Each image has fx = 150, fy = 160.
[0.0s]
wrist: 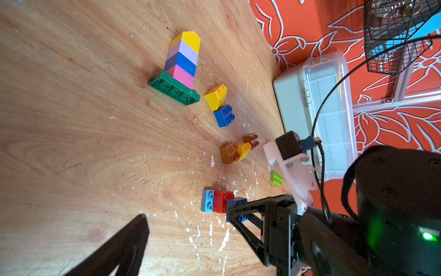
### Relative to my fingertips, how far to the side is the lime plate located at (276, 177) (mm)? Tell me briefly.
From here, 168 mm right.

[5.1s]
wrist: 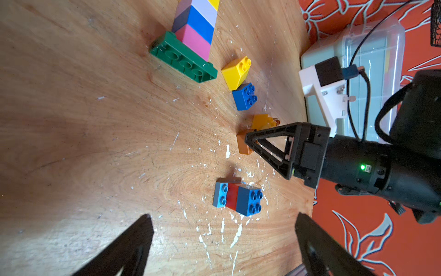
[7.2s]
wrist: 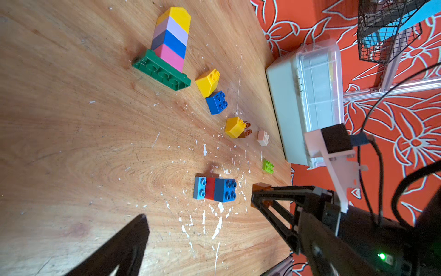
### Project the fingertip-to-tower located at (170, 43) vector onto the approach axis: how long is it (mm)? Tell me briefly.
Approximately 157 mm.

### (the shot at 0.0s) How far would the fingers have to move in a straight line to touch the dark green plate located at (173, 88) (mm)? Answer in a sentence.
It measures 169 mm.

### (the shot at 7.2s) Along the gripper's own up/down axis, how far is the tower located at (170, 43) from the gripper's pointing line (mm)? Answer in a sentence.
Jog 95 mm up.

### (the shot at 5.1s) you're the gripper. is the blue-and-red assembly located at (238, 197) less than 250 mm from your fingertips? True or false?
True

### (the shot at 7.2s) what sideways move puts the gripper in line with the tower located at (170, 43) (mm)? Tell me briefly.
Maybe 66 mm left.

